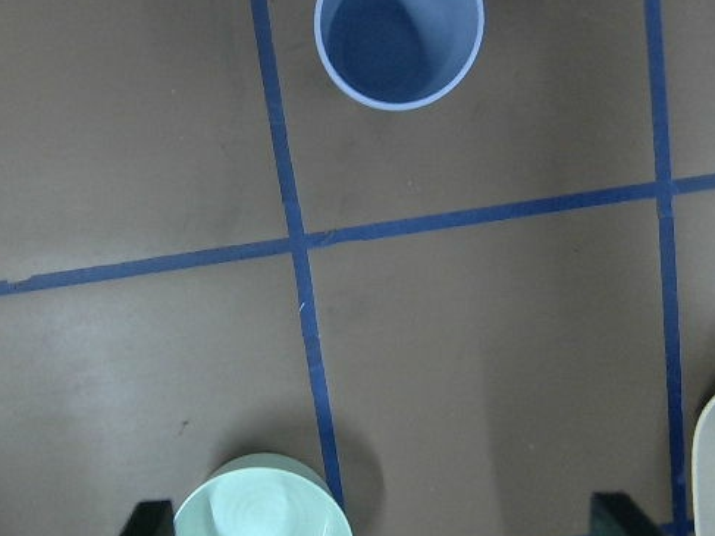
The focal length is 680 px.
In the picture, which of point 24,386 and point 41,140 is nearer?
point 41,140

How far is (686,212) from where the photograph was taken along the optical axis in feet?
1.453

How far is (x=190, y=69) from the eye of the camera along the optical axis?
41.2 cm

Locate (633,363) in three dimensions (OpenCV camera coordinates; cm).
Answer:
(18.4, 6.4, 46.1)

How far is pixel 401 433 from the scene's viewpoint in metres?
0.463

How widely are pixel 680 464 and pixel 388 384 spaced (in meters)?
0.211

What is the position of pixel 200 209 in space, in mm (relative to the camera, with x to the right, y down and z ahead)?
(-100, -37, 428)

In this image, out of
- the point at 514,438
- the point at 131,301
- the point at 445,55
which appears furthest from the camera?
the point at 514,438

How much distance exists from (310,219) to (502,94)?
0.143 meters

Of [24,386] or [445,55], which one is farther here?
[24,386]

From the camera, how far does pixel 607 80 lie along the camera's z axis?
425 millimetres

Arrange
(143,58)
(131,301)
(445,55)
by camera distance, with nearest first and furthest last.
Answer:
(445,55)
(143,58)
(131,301)

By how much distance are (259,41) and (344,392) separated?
9.13 inches

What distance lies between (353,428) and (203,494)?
10.9 centimetres

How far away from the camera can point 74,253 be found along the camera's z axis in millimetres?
430

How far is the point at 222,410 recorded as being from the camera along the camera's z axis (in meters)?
0.454

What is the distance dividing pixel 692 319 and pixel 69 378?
41.5 cm

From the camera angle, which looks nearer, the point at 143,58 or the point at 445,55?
the point at 445,55

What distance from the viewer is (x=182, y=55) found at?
41.0cm

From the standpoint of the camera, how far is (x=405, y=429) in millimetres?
463

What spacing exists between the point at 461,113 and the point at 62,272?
27.4 cm

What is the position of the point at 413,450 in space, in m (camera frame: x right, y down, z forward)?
(0.038, 0.124, 0.466)

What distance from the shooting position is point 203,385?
0.450 m
